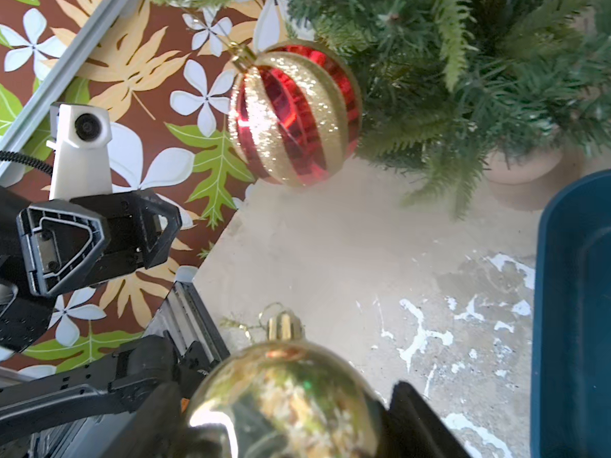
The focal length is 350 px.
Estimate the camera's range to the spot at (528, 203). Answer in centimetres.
Estimated at 36.7 cm.
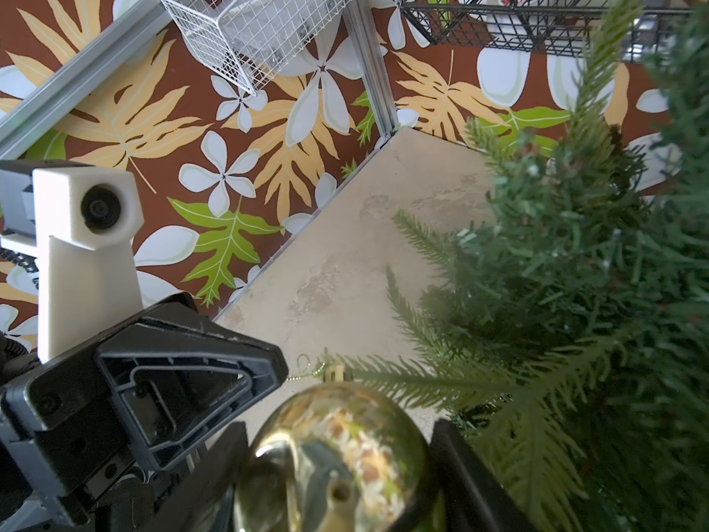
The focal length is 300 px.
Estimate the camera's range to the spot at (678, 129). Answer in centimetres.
Estimated at 9.0 cm.
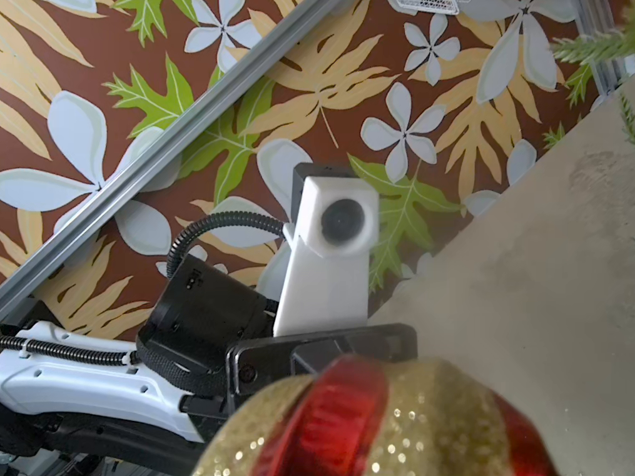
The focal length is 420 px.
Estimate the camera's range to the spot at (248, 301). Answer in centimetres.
Estimated at 27.5 cm.
